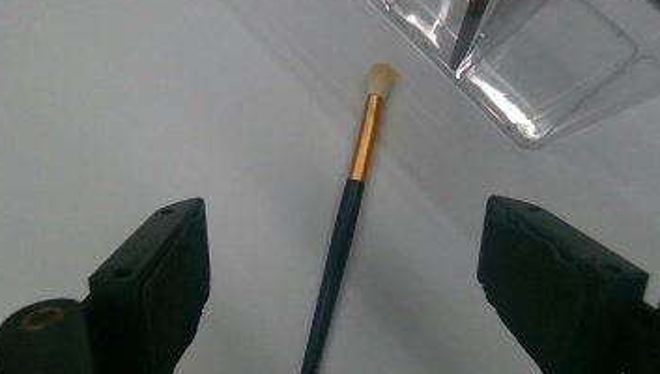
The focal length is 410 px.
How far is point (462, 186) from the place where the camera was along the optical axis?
0.163 metres

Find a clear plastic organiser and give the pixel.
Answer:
(558, 57)

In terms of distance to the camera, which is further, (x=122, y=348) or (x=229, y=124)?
(x=229, y=124)

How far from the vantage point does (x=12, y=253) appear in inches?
6.91

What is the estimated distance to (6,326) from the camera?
0.190 ft

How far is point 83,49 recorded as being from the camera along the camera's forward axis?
18.2 centimetres

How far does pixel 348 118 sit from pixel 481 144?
5.4cm

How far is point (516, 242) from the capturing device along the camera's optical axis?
88mm

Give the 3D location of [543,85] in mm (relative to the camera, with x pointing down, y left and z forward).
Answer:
(-39, -82, 161)

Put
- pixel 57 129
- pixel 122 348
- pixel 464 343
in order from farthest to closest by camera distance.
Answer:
pixel 57 129 → pixel 464 343 → pixel 122 348

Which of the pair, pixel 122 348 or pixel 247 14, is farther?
pixel 247 14

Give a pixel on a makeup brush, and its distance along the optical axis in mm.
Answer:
(339, 244), 160 mm

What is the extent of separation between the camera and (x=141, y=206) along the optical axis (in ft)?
0.569

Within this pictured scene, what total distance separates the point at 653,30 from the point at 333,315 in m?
0.164

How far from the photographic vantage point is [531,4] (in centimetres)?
16.7

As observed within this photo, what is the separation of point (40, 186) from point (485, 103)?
0.643 feet

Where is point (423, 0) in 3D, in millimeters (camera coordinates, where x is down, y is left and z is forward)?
(-75, -38, 168)

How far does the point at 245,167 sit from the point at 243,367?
83mm

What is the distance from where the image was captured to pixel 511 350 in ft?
0.512
